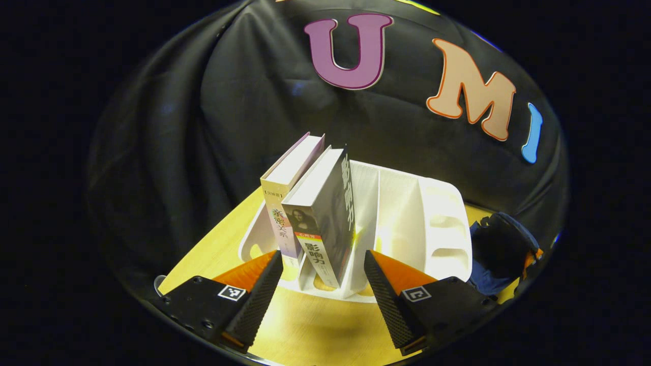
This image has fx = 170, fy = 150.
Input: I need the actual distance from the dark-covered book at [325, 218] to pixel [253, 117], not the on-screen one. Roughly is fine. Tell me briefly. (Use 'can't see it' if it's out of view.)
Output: Roughly 50 cm in a straight line.
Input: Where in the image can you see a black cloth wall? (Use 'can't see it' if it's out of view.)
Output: [203, 127]
